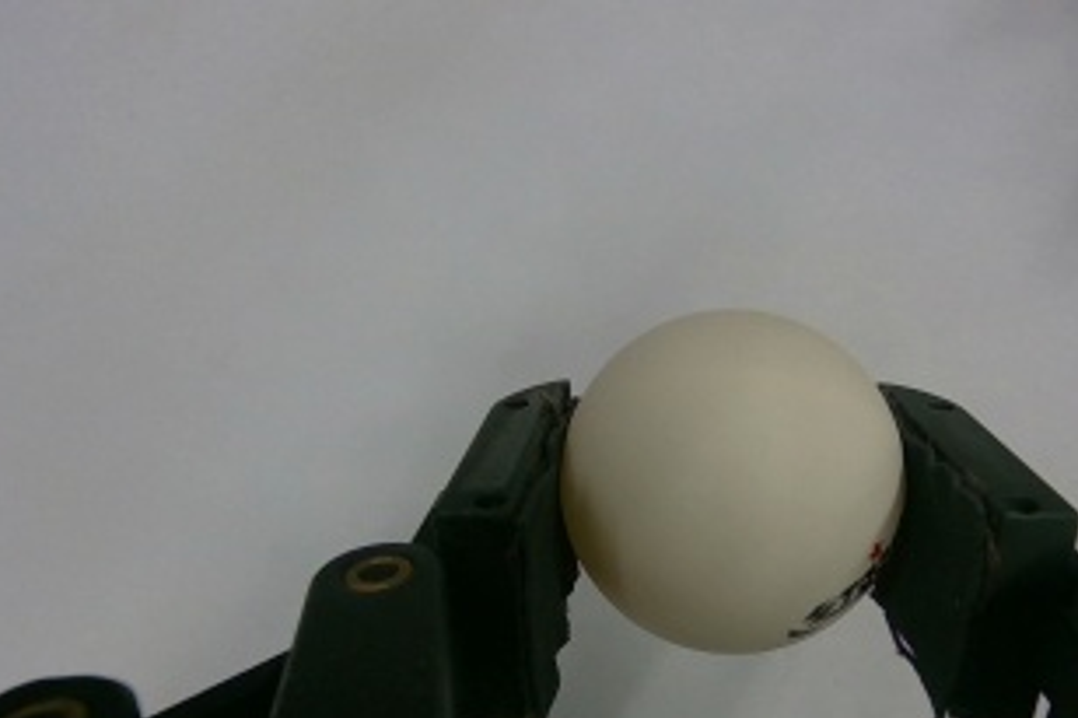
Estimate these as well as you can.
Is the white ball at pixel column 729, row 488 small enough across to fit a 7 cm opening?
Yes.
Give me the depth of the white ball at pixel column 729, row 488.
Roughly 6.9 cm from the viewpoint.
